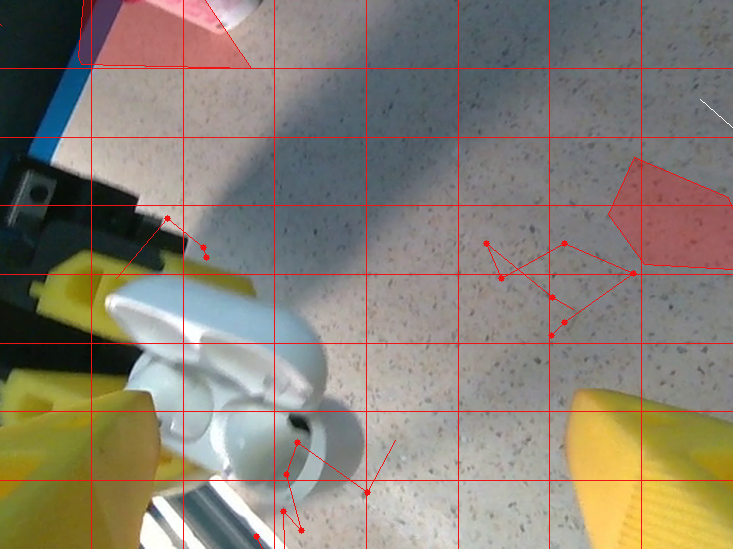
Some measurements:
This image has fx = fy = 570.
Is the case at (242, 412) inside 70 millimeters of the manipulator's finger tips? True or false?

True

